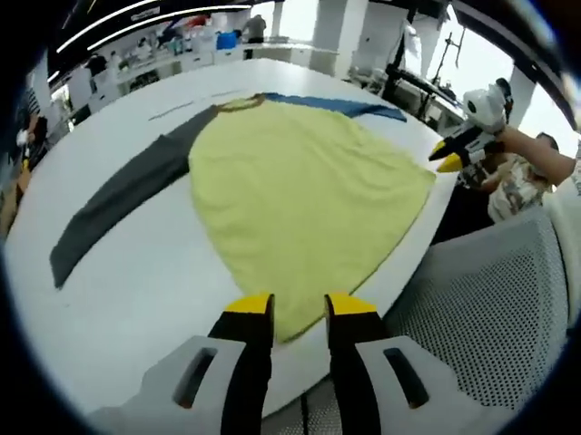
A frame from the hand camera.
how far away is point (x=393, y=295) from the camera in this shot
approx. 6.5 in

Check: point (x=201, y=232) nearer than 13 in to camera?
yes

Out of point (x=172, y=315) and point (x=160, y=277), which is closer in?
point (x=172, y=315)

